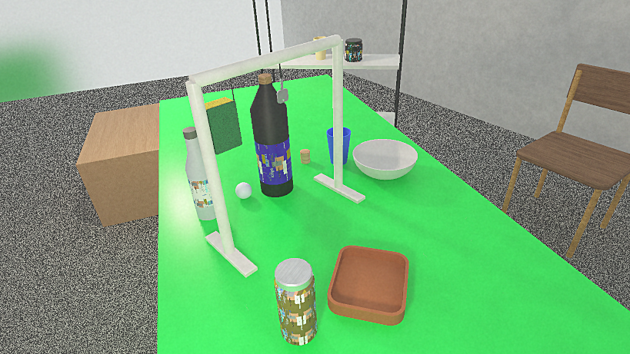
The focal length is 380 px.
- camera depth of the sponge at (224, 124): 67 centimetres
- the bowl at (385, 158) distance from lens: 110 centimetres
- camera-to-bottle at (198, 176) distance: 84 centimetres
